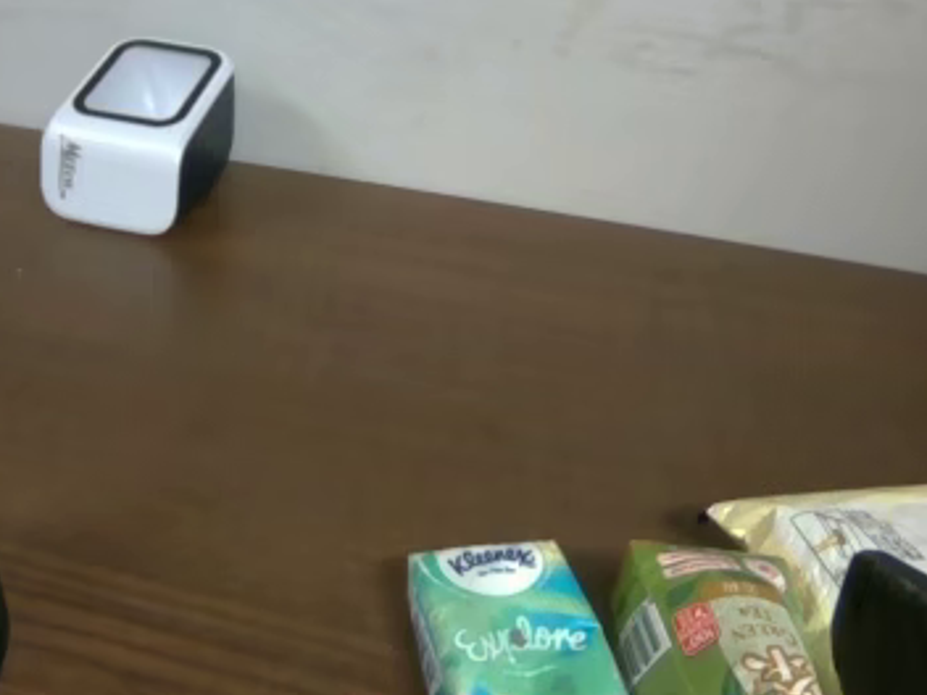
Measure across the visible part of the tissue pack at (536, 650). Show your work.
Physical span ≈ 5.9 cm
Edge pixels: (421, 659), (610, 645)
Span in pixels = √((610 - 421)² + (659 - 645)²) = 190 px
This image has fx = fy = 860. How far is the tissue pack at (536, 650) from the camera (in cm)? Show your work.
Depth = focal length · physical span / span in pixels = 860 · 5.9 / 190 = 26.7 cm
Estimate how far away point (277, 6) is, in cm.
59.7
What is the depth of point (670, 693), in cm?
24.8
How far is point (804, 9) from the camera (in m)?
0.541
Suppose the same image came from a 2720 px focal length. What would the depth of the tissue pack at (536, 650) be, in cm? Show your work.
Depth = focal length · physical span / span in pixels = 2720 · 5.9 / 190 = 84.5 cm
